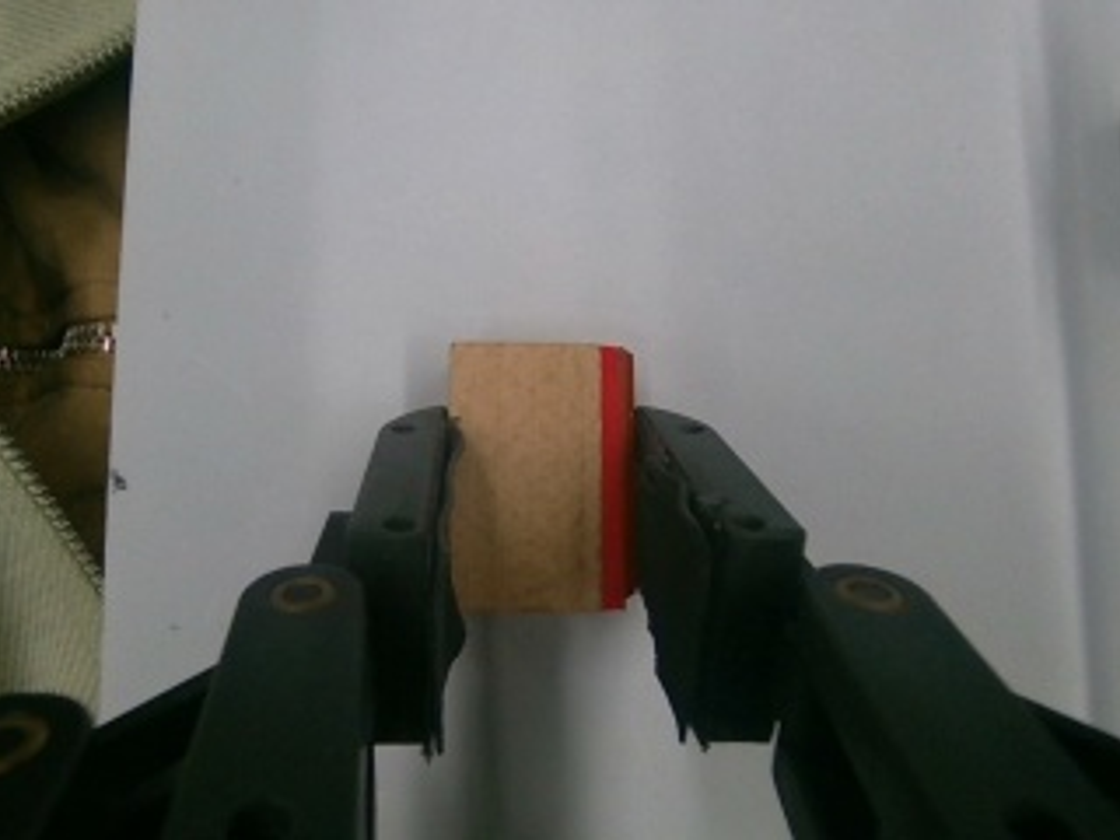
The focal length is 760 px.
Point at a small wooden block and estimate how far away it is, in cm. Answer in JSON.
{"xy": [526, 477], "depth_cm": 8.8}
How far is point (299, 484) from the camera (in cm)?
11.7
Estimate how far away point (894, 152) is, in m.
0.12
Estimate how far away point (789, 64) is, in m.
0.12
